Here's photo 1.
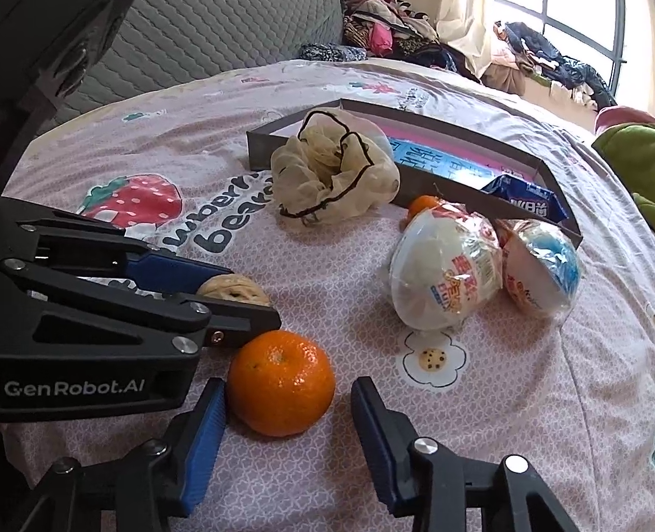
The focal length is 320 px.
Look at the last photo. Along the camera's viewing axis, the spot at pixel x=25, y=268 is 5.7 centimeters out.
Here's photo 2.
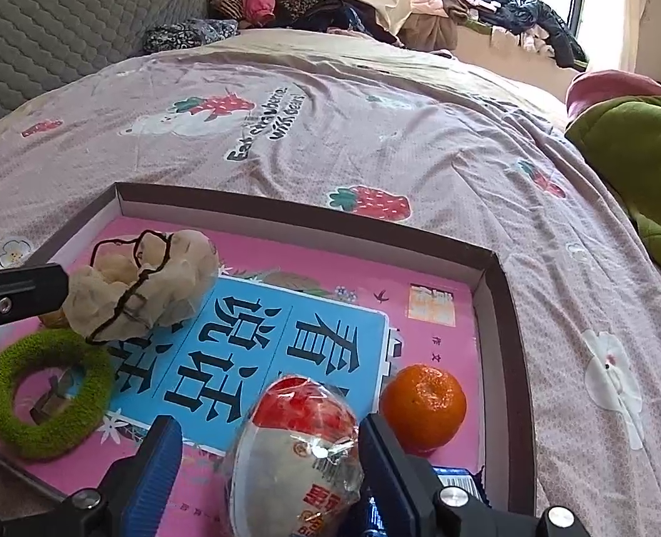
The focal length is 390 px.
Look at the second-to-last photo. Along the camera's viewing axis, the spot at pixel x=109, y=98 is 56.4 centimeters out.
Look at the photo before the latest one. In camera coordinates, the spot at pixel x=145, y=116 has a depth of 42.1 centimeters.
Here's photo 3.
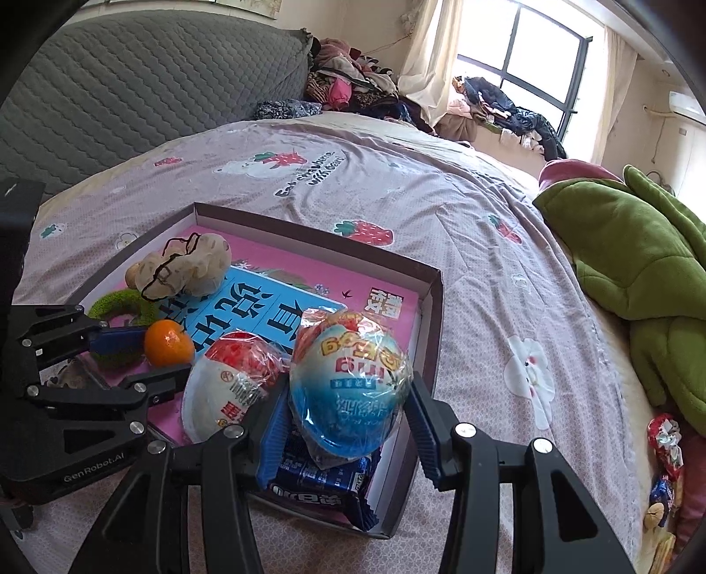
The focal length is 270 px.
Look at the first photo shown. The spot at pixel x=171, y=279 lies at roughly 13.6 centimeters from the camera.
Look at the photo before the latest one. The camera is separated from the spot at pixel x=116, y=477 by 7.2 centimeters.
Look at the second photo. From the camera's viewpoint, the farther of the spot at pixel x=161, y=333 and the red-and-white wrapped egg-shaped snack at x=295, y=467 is the spot at pixel x=161, y=333.
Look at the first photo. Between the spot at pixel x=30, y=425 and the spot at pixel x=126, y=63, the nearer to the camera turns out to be the spot at pixel x=30, y=425.
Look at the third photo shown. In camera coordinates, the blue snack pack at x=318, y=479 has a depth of 9.8 centimeters.
